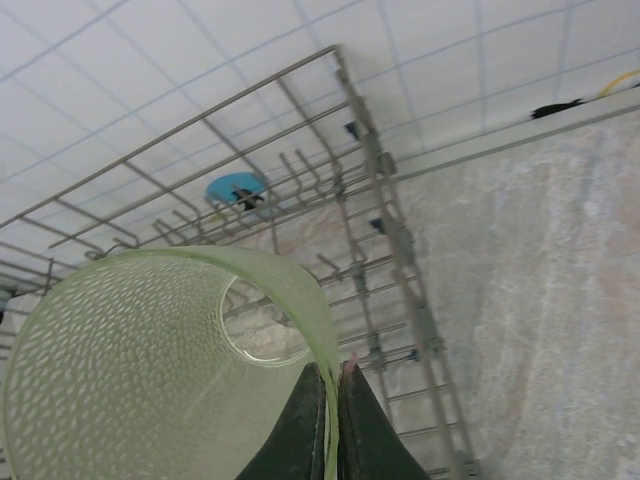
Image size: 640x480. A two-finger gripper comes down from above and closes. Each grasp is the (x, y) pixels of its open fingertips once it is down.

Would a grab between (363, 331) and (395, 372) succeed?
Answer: Yes

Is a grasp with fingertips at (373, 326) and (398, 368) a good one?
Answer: Yes

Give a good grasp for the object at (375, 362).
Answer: [[367, 337], [389, 367]]

